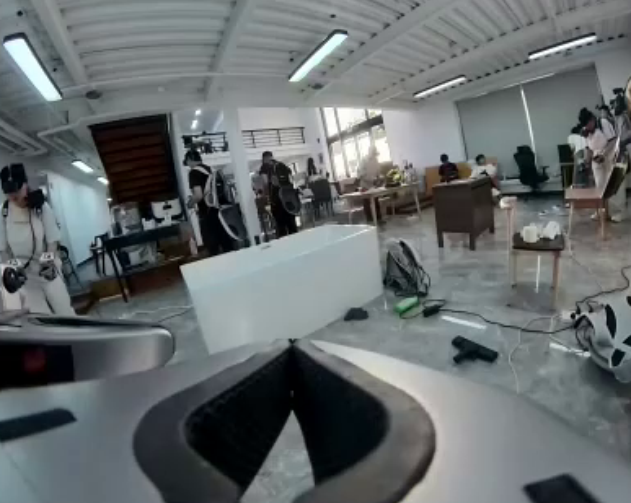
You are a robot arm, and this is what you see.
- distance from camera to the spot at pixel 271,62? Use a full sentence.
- The spot at pixel 271,62 appears at a camera distance of 2.87 m.
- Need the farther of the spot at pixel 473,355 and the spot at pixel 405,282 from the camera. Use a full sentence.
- Between the spot at pixel 405,282 and the spot at pixel 473,355, the one that lies farther from the camera is the spot at pixel 405,282.
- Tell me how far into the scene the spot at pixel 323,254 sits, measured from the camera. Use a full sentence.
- From the viewpoint of this photo, the spot at pixel 323,254 is 1.67 m away.
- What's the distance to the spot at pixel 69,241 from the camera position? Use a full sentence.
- Relative to the camera, the spot at pixel 69,241 sits at a depth of 3.42 m.
